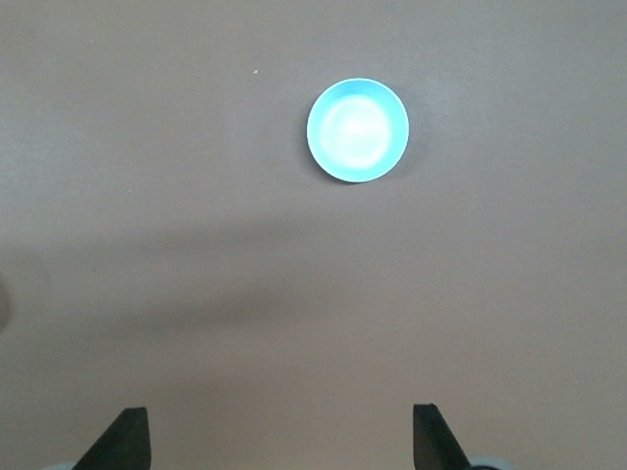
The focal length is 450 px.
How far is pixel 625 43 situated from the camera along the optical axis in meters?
0.55

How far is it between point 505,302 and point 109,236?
540 mm

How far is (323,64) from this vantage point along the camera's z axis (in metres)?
0.56

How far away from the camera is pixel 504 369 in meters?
0.62

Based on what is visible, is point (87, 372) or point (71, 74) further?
point (87, 372)

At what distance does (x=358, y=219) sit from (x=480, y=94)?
0.707 ft

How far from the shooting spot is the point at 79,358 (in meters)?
0.63

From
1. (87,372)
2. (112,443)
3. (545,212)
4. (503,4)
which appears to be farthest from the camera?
(87,372)

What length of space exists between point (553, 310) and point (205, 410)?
503 millimetres

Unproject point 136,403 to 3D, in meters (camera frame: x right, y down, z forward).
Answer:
(-0.255, 0.243, 0.634)

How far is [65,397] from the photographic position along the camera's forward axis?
2.086ft

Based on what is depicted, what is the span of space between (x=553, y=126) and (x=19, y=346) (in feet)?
2.56

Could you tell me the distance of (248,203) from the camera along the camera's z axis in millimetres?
588

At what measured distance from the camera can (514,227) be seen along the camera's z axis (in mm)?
585

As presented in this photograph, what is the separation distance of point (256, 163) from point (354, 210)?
13.9 cm

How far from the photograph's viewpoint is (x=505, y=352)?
2.007 feet

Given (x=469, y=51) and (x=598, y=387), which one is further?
(x=598, y=387)

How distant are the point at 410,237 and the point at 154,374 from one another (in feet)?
1.33

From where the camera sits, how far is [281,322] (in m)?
0.61

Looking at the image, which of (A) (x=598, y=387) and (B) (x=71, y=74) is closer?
(B) (x=71, y=74)

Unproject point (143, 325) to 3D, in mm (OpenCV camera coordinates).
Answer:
(-237, 127, 617)

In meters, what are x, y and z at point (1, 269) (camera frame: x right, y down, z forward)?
(-0.429, 0.047, 0.609)

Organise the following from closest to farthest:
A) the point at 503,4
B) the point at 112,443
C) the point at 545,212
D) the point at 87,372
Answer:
the point at 112,443, the point at 503,4, the point at 545,212, the point at 87,372
